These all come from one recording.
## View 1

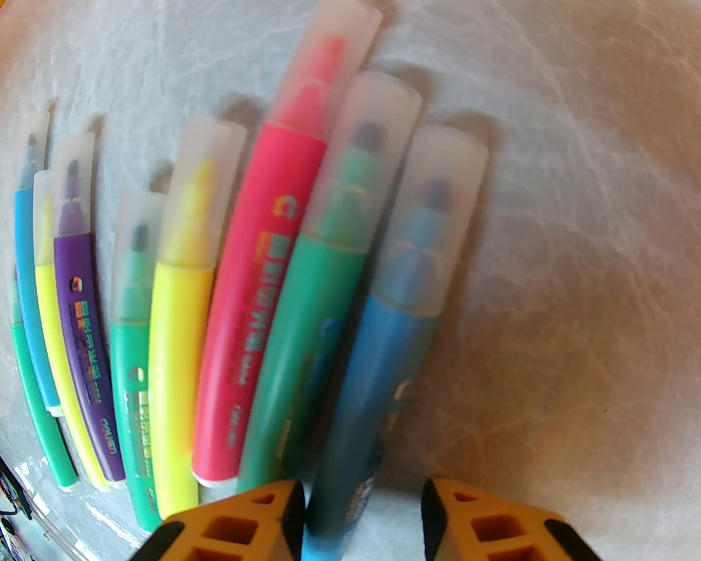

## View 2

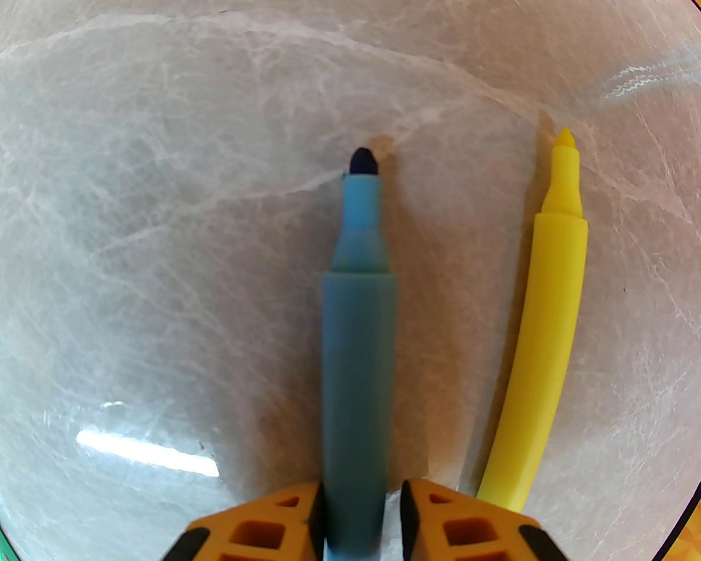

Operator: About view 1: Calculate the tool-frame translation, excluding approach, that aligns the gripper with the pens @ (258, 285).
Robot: Translate 0.023 m to the left and 0.052 m up.
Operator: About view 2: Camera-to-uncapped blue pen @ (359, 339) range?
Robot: It's 0.070 m away.
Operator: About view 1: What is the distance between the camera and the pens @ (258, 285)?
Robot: Close to 0.078 m.
